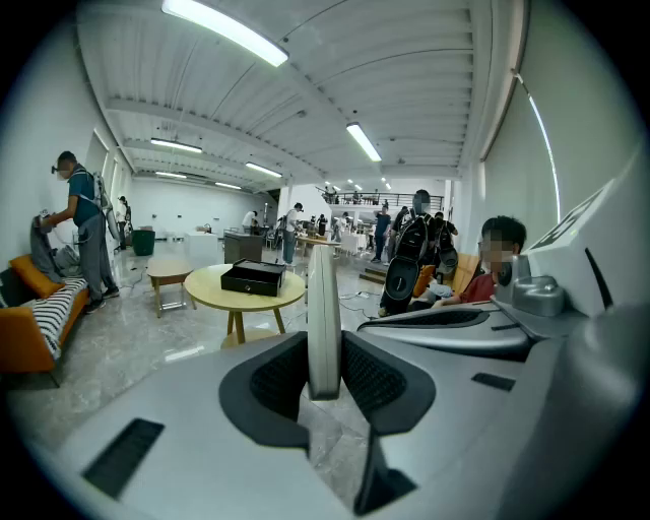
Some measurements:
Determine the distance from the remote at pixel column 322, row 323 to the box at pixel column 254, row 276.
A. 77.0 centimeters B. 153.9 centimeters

A. 77.0 centimeters

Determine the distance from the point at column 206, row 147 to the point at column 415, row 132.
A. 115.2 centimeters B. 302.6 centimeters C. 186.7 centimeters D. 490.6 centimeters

D. 490.6 centimeters

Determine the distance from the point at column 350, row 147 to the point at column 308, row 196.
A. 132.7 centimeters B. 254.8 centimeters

B. 254.8 centimeters

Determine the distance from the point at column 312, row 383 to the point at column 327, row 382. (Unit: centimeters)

1.0 centimeters.

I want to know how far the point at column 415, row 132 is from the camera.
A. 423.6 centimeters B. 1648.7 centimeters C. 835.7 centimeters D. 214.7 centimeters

D. 214.7 centimeters

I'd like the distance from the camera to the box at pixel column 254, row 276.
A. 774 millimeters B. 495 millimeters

A. 774 millimeters

